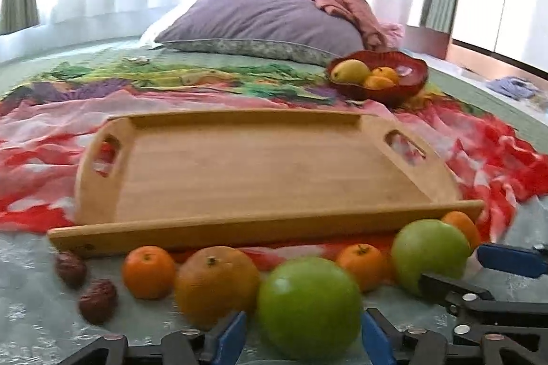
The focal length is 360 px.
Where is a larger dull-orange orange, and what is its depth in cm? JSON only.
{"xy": [215, 284], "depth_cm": 18.2}
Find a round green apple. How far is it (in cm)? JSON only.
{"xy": [308, 308], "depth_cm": 17.0}
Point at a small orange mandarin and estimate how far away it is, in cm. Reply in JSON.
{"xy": [148, 272], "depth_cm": 19.7}
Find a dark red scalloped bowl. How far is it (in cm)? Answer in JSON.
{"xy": [408, 83], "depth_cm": 66.5}
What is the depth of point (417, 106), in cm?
63.9
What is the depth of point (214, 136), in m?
0.401
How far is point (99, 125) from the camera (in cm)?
41.0
